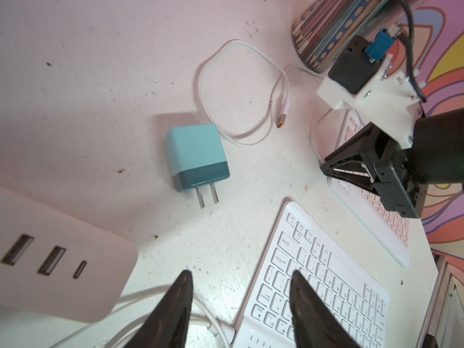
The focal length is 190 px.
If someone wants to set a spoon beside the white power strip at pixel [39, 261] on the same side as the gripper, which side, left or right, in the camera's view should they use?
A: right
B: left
A
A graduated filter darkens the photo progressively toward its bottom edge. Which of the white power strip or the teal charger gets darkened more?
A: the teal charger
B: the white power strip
B
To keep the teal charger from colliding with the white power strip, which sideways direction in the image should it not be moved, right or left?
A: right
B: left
B
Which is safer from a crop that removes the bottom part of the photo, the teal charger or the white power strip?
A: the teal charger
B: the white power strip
A
